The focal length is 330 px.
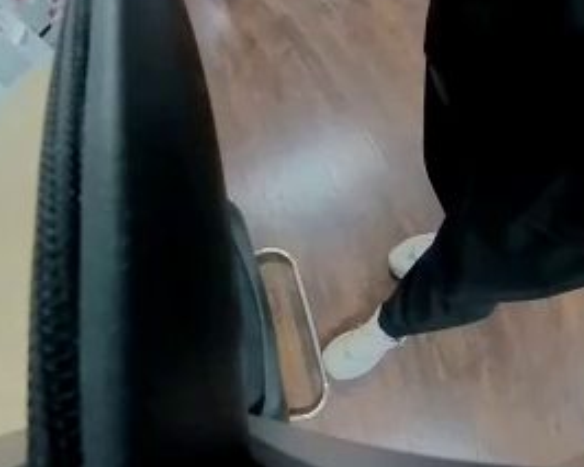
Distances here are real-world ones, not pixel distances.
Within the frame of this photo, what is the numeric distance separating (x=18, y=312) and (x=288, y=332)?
80.9cm

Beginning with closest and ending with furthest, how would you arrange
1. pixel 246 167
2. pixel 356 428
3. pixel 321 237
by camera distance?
pixel 356 428 < pixel 321 237 < pixel 246 167

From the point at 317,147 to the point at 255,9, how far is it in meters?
0.91

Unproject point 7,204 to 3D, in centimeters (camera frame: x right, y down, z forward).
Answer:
(-40.6, -4.7, 35.8)

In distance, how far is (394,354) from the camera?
3.067 feet

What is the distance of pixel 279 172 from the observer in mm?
1180

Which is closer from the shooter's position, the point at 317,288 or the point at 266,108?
the point at 317,288

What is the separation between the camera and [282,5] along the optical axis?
147.9 centimetres

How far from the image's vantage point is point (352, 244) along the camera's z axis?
1.06 metres

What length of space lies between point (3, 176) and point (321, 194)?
92.1 cm

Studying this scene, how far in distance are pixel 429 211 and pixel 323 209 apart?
32.0 centimetres

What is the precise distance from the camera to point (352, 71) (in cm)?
126.3

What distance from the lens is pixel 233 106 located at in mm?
1318

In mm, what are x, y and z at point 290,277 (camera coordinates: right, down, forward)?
(-1, 137, 1064)

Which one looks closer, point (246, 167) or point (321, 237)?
point (321, 237)

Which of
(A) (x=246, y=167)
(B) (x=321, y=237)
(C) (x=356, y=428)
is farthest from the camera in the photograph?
(A) (x=246, y=167)

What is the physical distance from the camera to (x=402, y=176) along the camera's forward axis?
3.600ft

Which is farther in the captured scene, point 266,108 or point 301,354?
point 266,108

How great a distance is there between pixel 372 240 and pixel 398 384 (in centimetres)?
41.7

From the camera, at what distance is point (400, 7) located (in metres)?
1.34

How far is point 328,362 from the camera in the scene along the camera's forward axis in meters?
0.95

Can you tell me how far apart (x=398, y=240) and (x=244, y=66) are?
3.165 feet

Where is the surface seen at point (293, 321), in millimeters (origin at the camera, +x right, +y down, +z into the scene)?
(11, 266, 1018)
